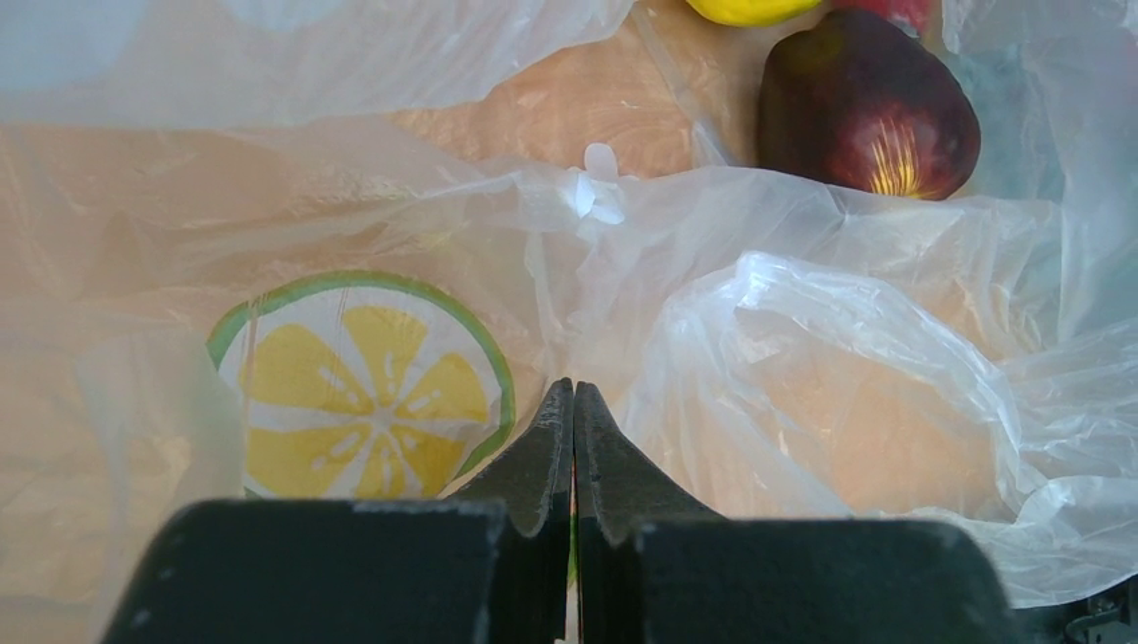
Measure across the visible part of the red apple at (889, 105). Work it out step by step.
True span ~ 7.7 cm
Edges: (763, 78), (978, 125)
Apparent span = sqrt((978 - 763)**2 + (125 - 78)**2) = 220 px
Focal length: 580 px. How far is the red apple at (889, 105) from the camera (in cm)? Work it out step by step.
Distance from the camera = focal length * true span / apparent span = 580 * 7.7 / 220 = 20.3 cm
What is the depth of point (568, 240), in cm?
18.6
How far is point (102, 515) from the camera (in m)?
0.16
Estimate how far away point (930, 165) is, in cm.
19.8
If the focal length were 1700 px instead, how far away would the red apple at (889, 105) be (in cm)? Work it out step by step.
Distance from the camera = focal length * true span / apparent span = 1700 * 7.7 / 220 = 59.5 cm
